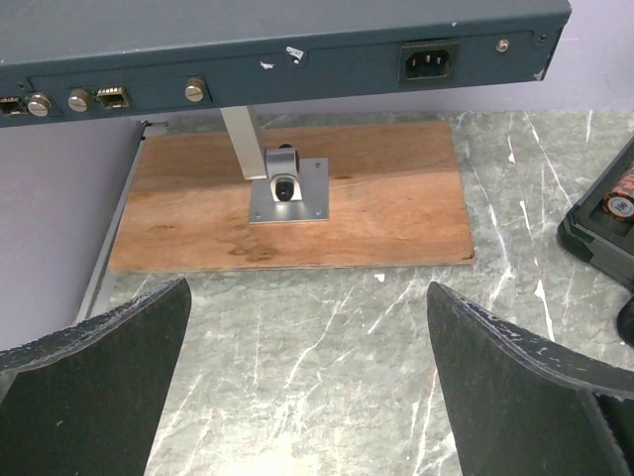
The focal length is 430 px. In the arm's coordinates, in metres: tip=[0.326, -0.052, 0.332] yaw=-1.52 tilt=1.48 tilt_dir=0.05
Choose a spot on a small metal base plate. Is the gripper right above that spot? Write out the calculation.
Small metal base plate: pixel (267, 210)
Where the gripper would land: (334, 440)
Offset right in the picture ≈ -0.081 m
Offset up in the picture ≈ 0.263 m
Picture right, in the arm's axes = (cos(yaw), sin(yaw)) = (cos(-1.52), sin(-1.52)) = (0.051, -0.999)
Picture up, in the arm's axes = (-sin(yaw), cos(yaw)) = (0.999, 0.051)
Move = offset right × picture right + offset up × picture up = -0.081 × (0.051, -0.999) + 0.263 × (0.999, 0.051) = (0.259, 0.094) m
Target = tip + move = (0.326, -0.052) + (0.259, 0.094) = (0.585, 0.042) m
Distance to move = √(0.259² + 0.094²) = 0.276 m
Lined up (within 0.02 m)? 0.276 ≥ 0.02, so no
